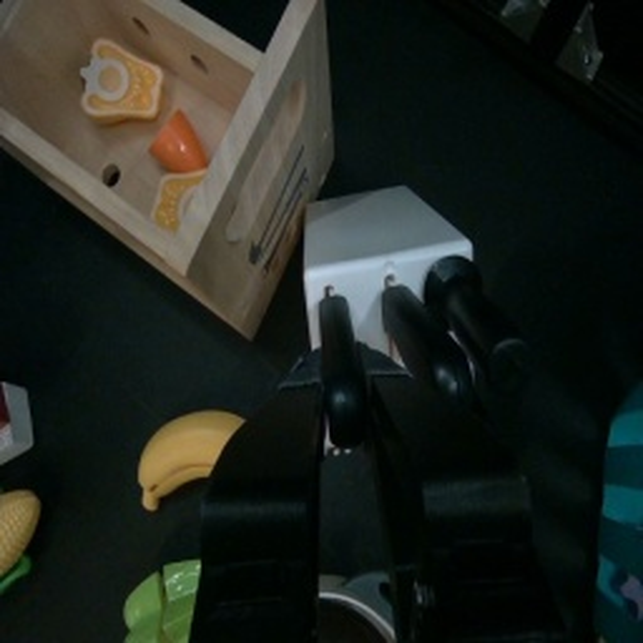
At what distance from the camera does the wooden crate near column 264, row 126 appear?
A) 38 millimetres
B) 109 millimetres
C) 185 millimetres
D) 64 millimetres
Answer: C
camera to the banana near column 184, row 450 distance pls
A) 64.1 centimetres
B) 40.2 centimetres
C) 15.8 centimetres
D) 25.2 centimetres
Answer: D
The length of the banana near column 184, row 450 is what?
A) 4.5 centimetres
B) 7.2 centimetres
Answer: B
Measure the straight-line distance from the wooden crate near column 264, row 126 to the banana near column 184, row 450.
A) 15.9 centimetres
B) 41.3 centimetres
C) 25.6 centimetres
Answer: A
